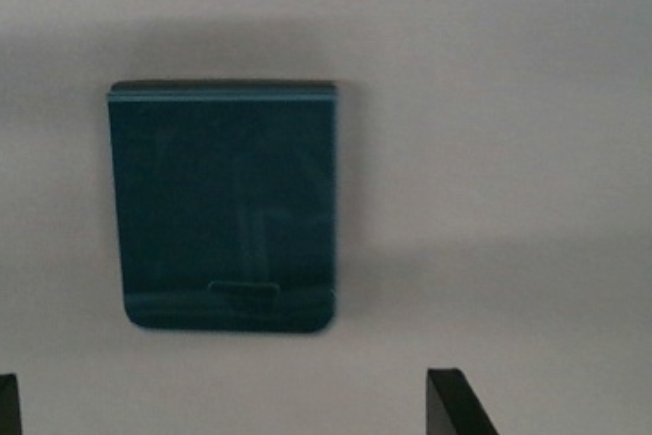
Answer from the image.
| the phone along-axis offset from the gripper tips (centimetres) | 5 |
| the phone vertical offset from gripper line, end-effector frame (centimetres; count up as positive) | 3 |
